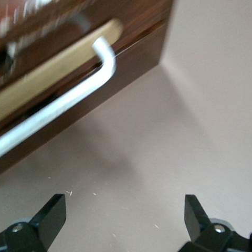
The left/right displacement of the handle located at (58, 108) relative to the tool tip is 0.054m to the left.
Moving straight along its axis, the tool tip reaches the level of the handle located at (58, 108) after 0.006m.
